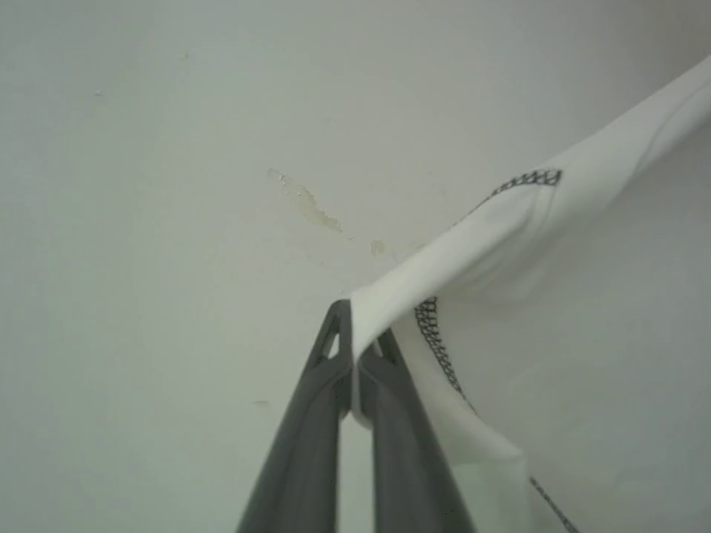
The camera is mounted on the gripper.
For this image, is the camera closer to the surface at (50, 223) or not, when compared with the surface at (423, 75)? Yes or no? Yes
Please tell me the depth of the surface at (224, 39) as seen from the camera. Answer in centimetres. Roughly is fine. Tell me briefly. It's about 33 centimetres away.
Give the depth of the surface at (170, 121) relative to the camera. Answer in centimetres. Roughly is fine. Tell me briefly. It's about 31 centimetres away.
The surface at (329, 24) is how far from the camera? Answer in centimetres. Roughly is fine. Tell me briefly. 34 centimetres, roughly.
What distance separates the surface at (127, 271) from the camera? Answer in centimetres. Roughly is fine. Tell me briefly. About 29 centimetres.
